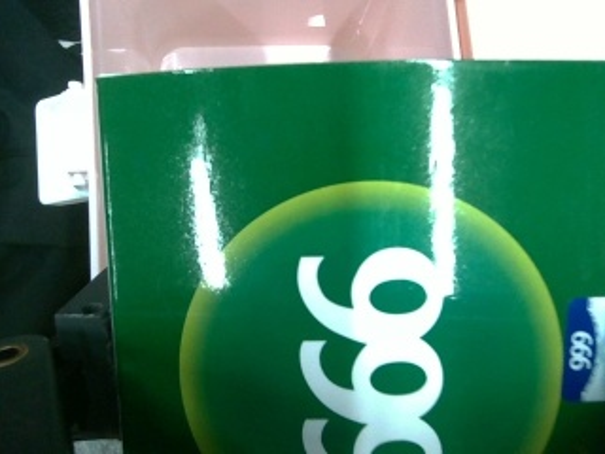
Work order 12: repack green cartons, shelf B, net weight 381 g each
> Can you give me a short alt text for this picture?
A glossy green box with large white numerals lies in front of a pale pink bin.
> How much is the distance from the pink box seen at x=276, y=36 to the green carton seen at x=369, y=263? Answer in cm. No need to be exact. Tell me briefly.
Roughly 28 centimeters.
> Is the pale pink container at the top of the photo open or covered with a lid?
Open at the top
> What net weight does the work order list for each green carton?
381 g
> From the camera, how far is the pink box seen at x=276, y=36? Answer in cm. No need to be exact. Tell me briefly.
Maybe 30 centimeters.
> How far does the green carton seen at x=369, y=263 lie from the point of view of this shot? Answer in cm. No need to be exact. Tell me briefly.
It's 6 centimeters away.
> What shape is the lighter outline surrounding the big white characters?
A circle
